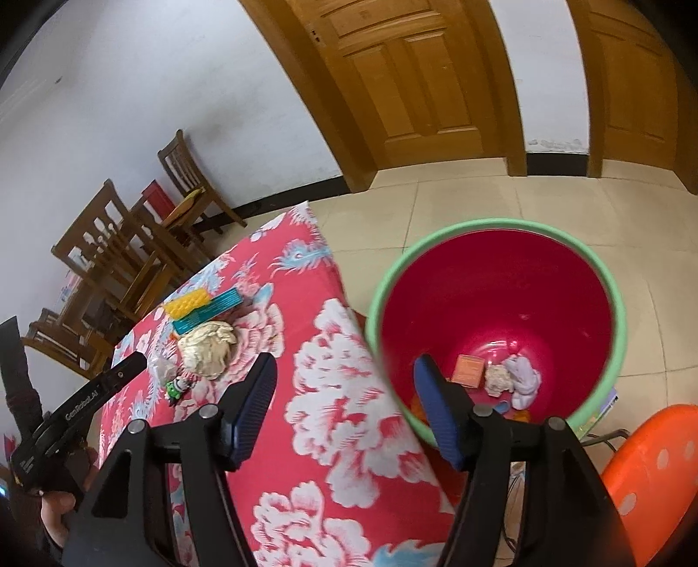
Could you work out the distance between the crumpled paper wad at <497, 378> and the whitish rag at <524, 377>?
Estimated: 1.7 in.
How far is the small orange card at <469, 370> located from the surface at <143, 192>?
Roughly 104.8 in.
distance camera the surface at <313, 501>
It's roughly 5.9 in from the lens.
Where along the depth axis is the small orange card at <469, 370>, counting from the camera?
That's 14.8 in.
Camera distance of the crumpled paper wad at <497, 378>?
13.5 in.
